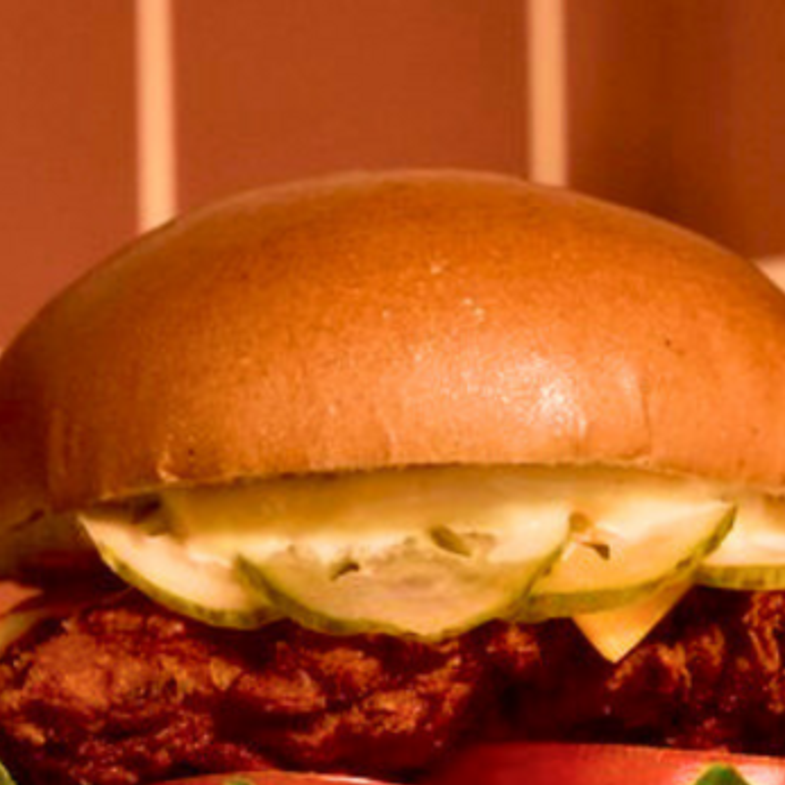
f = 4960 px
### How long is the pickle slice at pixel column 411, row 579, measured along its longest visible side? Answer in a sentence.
Measured end to end, the pickle slice at pixel column 411, row 579 is approximately 3.4 cm.

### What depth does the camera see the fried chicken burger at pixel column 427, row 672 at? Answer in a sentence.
The camera is separated from the fried chicken burger at pixel column 427, row 672 by 56.1 cm.

